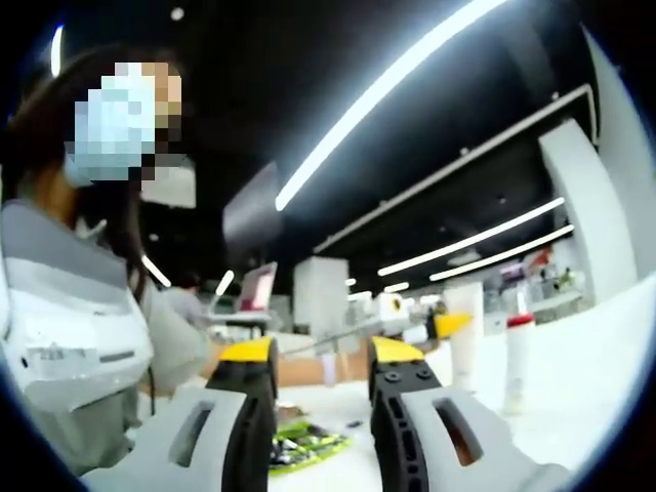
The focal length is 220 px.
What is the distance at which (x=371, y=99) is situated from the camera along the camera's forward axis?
149.2 cm

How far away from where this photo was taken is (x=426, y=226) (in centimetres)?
397.6

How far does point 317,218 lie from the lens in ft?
13.162

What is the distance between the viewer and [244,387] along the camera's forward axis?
2.45 inches

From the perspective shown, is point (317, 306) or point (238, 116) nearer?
point (238, 116)

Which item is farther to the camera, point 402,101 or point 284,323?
point 284,323

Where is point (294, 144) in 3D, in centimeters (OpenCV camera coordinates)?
(-36.2, -120.1, 236.2)

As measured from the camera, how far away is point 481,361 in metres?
0.411

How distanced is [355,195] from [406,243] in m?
2.056

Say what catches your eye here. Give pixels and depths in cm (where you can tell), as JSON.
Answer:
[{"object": "person", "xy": [72, 297]}, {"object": "green packet", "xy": [306, 442]}, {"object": "tall white bottle", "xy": [464, 343], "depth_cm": 23.0}, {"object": "red cap", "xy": [521, 320]}]

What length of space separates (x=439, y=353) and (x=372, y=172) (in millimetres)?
2634

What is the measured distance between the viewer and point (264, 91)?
1.701 meters

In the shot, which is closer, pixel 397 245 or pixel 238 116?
pixel 238 116

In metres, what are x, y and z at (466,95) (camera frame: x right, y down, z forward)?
(1.472, -1.563, 1.502)

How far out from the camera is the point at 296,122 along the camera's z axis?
2.095m

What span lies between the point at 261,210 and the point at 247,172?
2.052m

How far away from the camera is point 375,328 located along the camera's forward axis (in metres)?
0.324

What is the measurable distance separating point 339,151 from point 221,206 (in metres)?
2.024
